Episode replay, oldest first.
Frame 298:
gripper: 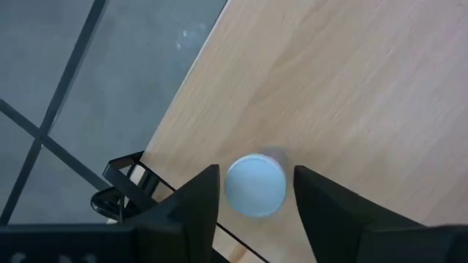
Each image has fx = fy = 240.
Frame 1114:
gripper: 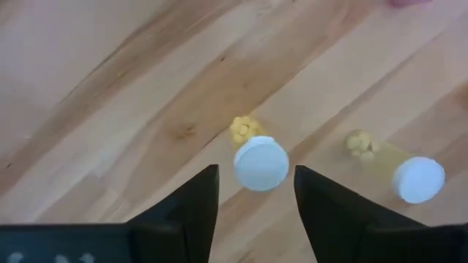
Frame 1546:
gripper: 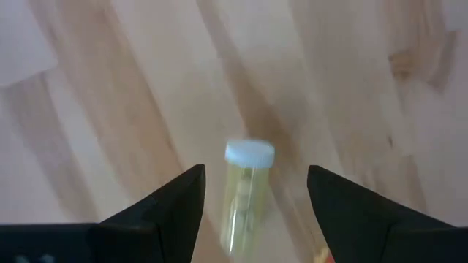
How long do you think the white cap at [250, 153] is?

2.8 cm.

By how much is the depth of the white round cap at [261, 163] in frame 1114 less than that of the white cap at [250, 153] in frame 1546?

2.1 cm.

